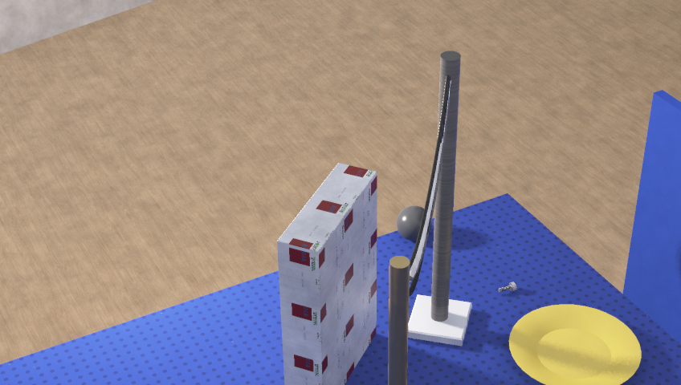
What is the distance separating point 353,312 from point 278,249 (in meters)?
0.206

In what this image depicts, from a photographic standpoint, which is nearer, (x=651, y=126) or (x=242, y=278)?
(x=651, y=126)

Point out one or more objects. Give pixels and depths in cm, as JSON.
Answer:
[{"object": "ball", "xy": [410, 222], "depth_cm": 195.1}, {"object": "plate", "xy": [574, 346], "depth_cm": 177.0}]

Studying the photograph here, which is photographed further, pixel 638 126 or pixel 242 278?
pixel 638 126

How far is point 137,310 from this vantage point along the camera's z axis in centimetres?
326.6

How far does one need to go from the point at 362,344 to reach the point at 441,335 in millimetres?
117

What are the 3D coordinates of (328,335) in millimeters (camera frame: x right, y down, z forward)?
(-16, 186, 1604)

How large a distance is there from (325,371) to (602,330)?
433 mm

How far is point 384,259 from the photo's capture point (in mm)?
1949

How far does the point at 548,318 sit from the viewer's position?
181.0 cm

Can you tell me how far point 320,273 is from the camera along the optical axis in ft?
5.004

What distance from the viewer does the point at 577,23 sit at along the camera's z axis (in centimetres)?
458.2

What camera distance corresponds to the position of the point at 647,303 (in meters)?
2.357

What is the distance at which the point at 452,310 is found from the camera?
1.822 m

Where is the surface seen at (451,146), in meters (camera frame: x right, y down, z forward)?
(0.147, -0.061, 1.629)

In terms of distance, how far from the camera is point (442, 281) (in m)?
1.758

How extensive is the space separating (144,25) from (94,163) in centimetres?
93.4

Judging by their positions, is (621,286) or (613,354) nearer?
(613,354)
